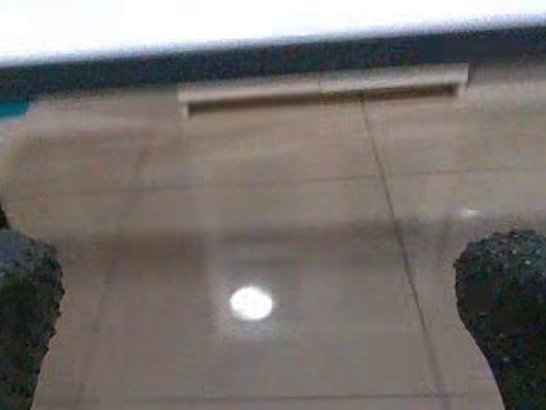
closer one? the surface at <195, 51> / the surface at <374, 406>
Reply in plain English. The surface at <195, 51> is closer.
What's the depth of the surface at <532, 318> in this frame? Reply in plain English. That's 8.5 centimetres.
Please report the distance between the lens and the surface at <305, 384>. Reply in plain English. Maybe 91.2 centimetres.
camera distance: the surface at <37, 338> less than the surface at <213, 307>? yes
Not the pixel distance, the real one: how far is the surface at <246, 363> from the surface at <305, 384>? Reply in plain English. About 9.8 centimetres.
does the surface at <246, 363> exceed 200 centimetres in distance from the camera no
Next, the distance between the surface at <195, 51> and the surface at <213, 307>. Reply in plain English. Roughly 83.4 centimetres in a straight line.
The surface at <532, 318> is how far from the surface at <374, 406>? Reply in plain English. That's roughly 84.4 centimetres.
